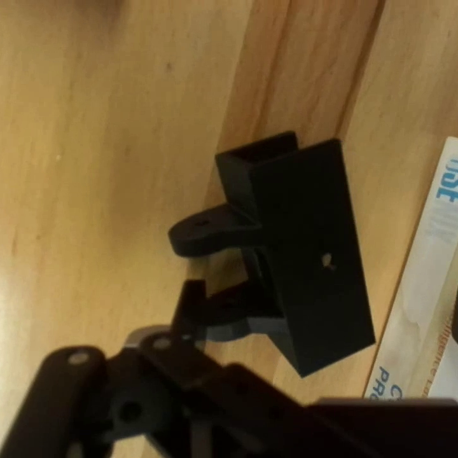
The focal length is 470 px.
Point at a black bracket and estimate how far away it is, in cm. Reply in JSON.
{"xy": [283, 220], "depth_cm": 14.2}
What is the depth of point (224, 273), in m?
0.174
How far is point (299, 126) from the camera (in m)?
0.167
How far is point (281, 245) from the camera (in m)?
0.145
